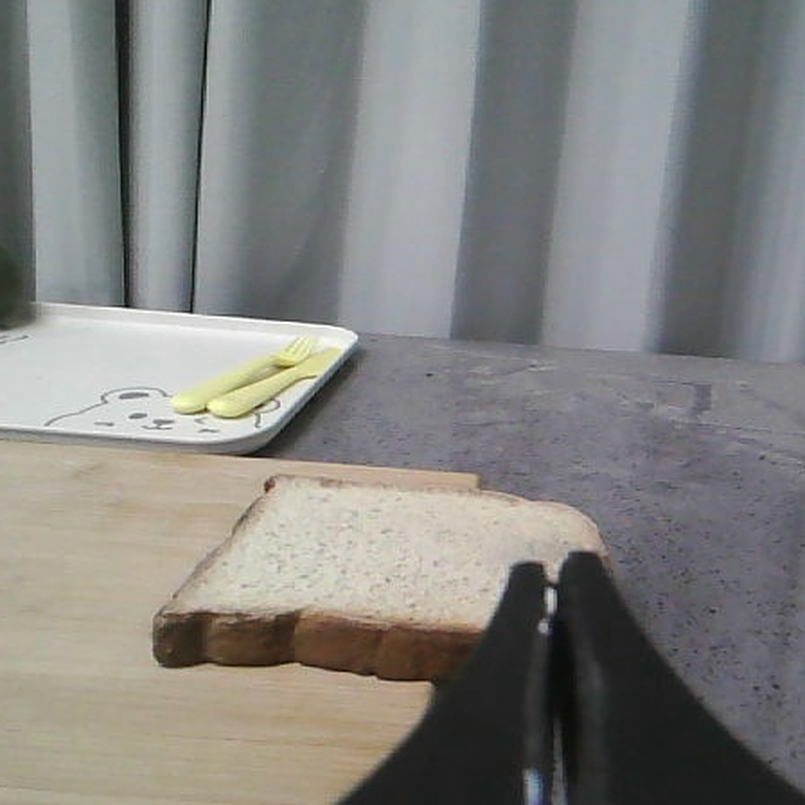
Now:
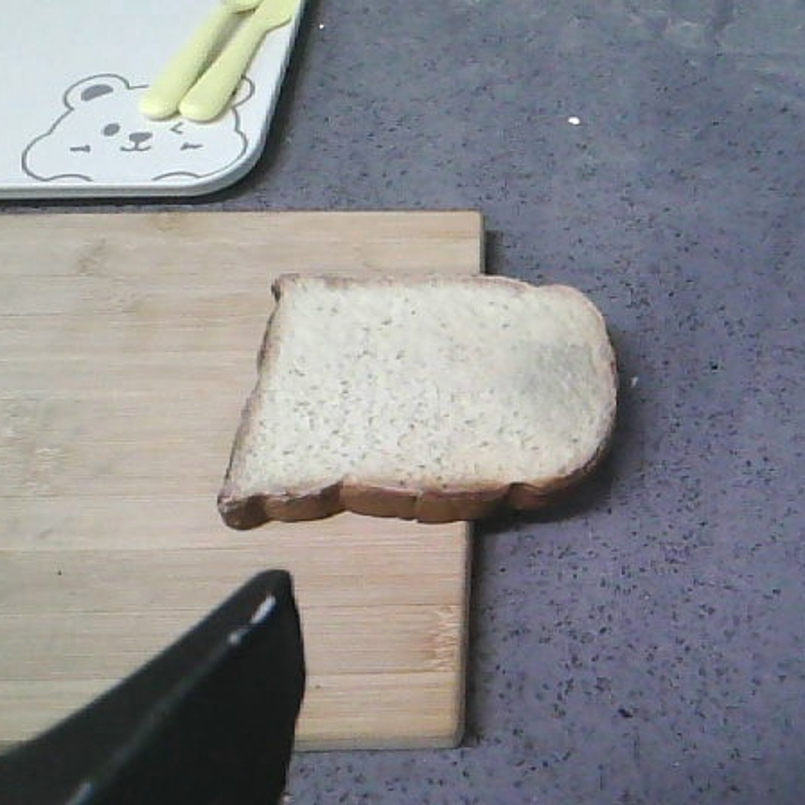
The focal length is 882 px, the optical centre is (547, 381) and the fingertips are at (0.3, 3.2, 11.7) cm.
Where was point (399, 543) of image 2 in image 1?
[350, 694]
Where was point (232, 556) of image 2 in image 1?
[150, 688]
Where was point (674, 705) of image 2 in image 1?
out of view
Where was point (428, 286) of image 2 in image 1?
[422, 492]
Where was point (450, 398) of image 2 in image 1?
[432, 563]
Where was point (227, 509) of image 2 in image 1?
[164, 623]
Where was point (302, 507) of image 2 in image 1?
[248, 638]
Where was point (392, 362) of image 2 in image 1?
[376, 535]
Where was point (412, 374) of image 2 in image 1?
[395, 545]
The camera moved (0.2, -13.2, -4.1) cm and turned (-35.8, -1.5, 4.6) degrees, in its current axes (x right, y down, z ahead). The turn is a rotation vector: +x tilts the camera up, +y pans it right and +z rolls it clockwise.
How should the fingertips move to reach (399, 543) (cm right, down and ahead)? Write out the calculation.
Same point in image 1: (350, 694)
Lens distortion: small
Without the rotation = (350, 694) rotated by (35.8, 1.5, -4.6) degrees = (382, 138)
Shift in y = 138 - 543 = -405 px
Pixels from centre = 138 - 381 = -243 px
Depth = (focal length * move down - pixels from centre * move ahead) / shift = (882 * (-13.2) - (-243) * (-4.1)) / (-405) = (-11642.4 - 996.3) / (-405) = -12638.7 / (-405) = 31.2 cm
Right of the camera = (x - centre x) * depth / focal length = (399 - 547) * 31.2 / 882 = -5.2 cm
Down from the camera = (y - centre y) * depth / focal length = (543 - 381) * 31.2 / 882 = 5.7 cm
Offset = (right, down, depth) - fingertips = (-5.2, 5.7, 31.2) - (0.3, 3.2, 11.7) = (-5.5, 2.5, 19.5) cm
Would closing now pinch that exact spot? no
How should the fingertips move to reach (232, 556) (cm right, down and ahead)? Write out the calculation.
Same point in image 1: (150, 688)
Lens distortion: small
Without the rotation = (150, 688) rotated by (35.8, 1.5, -4.6) degrees = (190, 148)
Shift in y = 148 - 556 = -408 px
Pixels from centre = 148 - 381 = -233 px
Depth = (focal length * move down - pixels from centre * move ahead) / shift = (882 * (-13.2) - (-233) * (-4.1)) / (-408) = (-11642.4 - 955.3) / (-408) = -12597.7 / (-408) = 30.9 cm
Right of the camera = (x - centre x) * depth / focal length = (232 - 547) * 30.9 / 882 = -11.0 cm
Down from the camera = (y - centre y) * depth / focal length = (556 - 381) * 30.9 / 882 = 6.1 cm
Offset = (right, down, depth) - fingertips = (-11.0, 6.1, 30.9) - (0.3, 3.2, 11.7) = (-11.3, 2.9, 19.2) cm
Would closing now pinch that exact spot? no
